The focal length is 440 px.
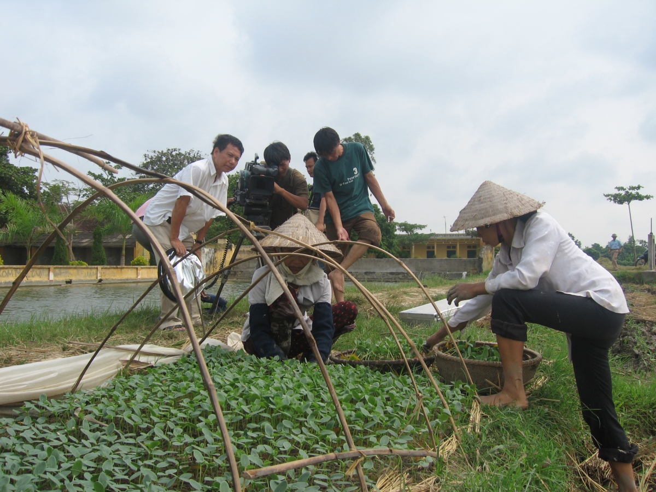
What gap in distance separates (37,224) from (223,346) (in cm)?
1294

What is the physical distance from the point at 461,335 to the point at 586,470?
45.6 inches

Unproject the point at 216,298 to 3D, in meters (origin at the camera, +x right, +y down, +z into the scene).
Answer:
(-0.96, 0.45, 3.78)

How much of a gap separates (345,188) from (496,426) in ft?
6.98

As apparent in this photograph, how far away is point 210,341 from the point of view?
9.00 feet

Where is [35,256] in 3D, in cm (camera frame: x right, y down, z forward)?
(-93, 3, 139)

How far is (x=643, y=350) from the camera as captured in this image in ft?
10.8

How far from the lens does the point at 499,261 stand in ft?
6.86

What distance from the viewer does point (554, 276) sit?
181 centimetres

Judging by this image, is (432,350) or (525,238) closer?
(525,238)

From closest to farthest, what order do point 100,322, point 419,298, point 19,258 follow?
point 100,322, point 419,298, point 19,258

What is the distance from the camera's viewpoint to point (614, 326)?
1.65 meters

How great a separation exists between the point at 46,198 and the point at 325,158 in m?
14.4

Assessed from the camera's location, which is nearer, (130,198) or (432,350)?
(432,350)

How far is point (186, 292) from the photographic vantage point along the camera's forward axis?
10.3ft

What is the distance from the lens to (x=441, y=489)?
128 cm

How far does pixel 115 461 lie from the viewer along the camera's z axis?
1209 mm

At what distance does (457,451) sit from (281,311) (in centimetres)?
117

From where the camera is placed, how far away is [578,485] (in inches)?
64.6

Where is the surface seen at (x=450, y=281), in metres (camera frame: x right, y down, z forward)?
(2.44, 0.72, 8.80)

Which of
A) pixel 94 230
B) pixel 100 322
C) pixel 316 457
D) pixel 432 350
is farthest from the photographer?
pixel 94 230

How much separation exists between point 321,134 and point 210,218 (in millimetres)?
1085

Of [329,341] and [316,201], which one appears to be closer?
[329,341]
